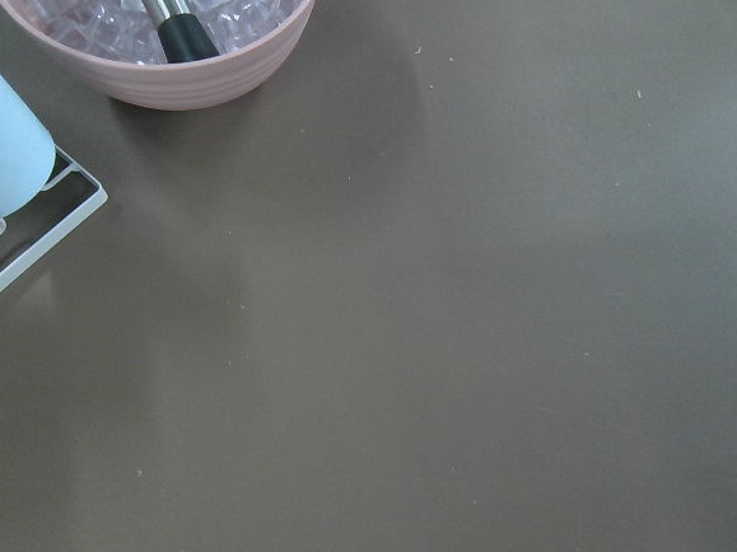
d(the point at <584, 495>, the point at <211, 504>) (m) = 0.223
the point at <584, 495> depth from viewpoint (m) = 0.363
the point at <658, 241> camera distance (m) = 0.431
the point at <211, 504> vs the point at <665, 134> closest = point at <211, 504>
the point at <707, 98> distance to camera (m) = 0.483
the point at <354, 178> vs the point at <400, 539> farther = point at <354, 178>
